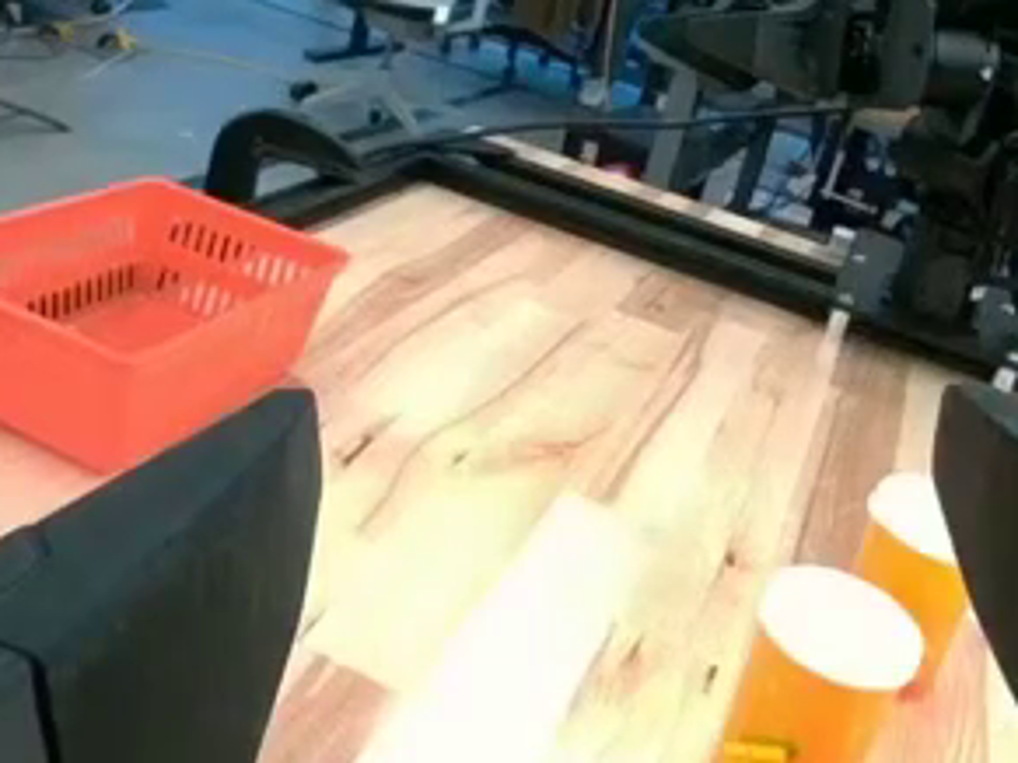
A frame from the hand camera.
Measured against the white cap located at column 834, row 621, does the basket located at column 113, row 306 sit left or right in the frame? Left.
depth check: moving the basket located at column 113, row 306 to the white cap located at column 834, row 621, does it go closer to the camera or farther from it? Closer.
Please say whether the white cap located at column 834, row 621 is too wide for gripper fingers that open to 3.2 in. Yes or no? No.
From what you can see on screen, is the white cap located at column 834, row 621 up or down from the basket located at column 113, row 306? Down.
